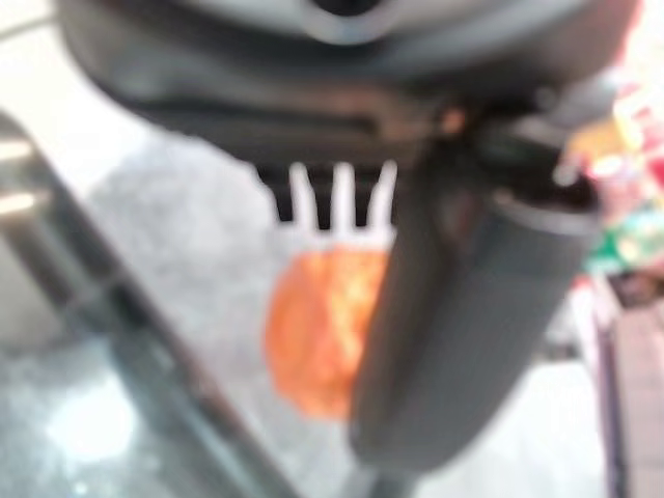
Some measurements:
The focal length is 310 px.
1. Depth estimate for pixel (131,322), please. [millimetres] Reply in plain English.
Around 131 mm.
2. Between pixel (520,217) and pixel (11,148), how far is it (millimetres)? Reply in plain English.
I'd say 193 mm.
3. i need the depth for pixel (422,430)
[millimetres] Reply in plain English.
Roughly 73 mm from the viewpoint.
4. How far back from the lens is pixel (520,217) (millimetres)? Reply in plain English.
Estimated at 45 mm.
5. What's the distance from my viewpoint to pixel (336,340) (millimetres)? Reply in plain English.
Estimated at 119 mm.
